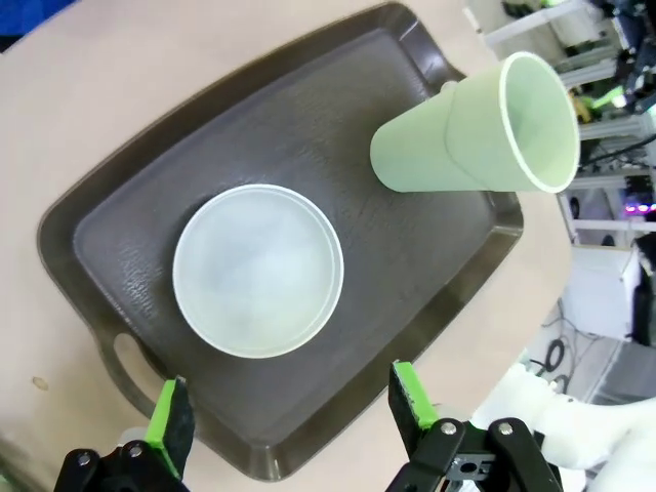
Input: Grasp planning: width of the white bowl seen at (x=258, y=261)? Answer in a sentence.
Output: A grasp on the white bowl seen at (x=258, y=261) requires a jaw opening of about 4.5 inches.
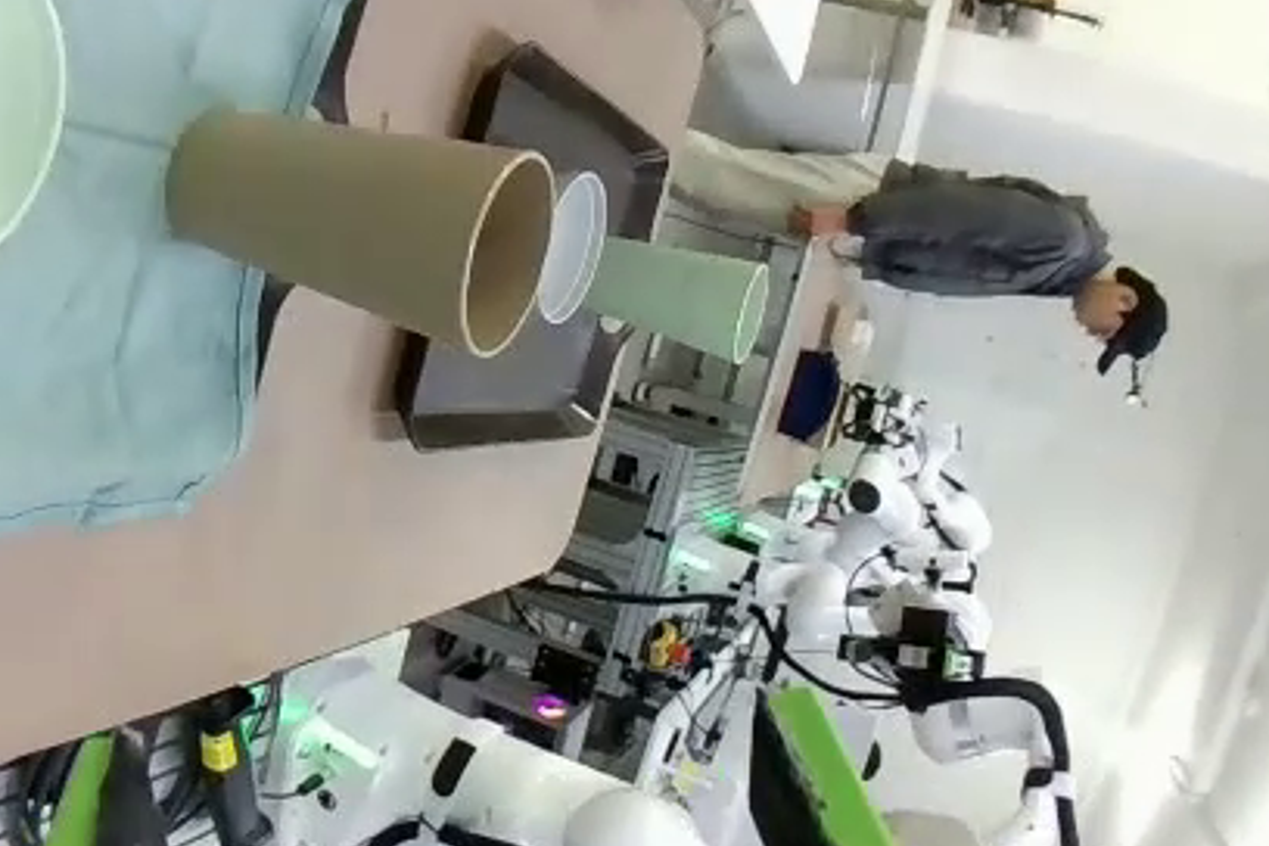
Input: Grasp planning: width of the brown cup seen at (x=421, y=231)? Answer in a sentence.
Output: A grasp on the brown cup seen at (x=421, y=231) requires a jaw opening of about 2.8 inches.
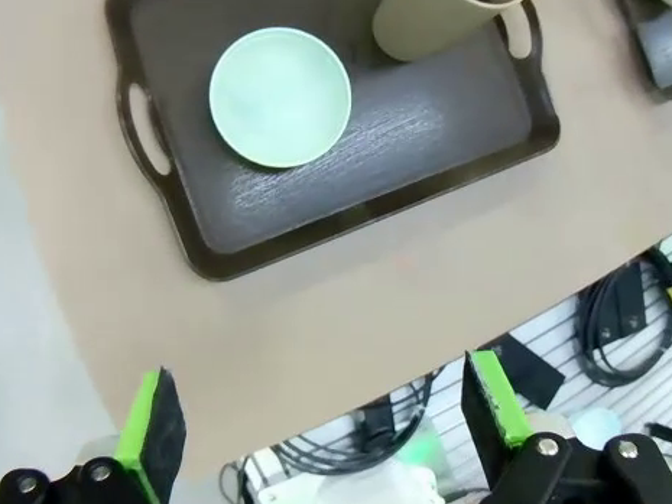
Input: Grasp planning: width of the mint green bowl seen at (x=279, y=94)? Answer in a sentence.
Output: A grasp on the mint green bowl seen at (x=279, y=94) requires a jaw opening of about 4.6 inches.
